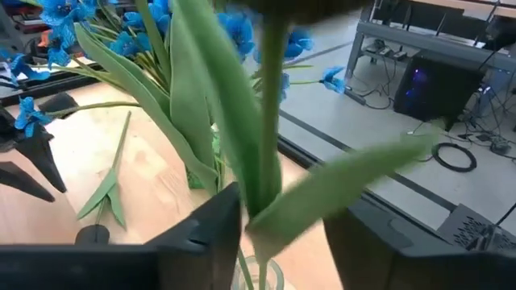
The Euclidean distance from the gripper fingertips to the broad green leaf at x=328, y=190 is 3.8 cm.
